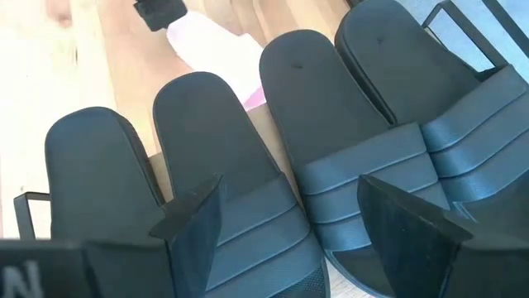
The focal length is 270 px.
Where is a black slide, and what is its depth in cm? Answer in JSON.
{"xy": [320, 112], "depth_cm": 22.2}
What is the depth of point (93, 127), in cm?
22.0
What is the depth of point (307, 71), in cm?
23.7
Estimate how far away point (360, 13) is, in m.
0.24
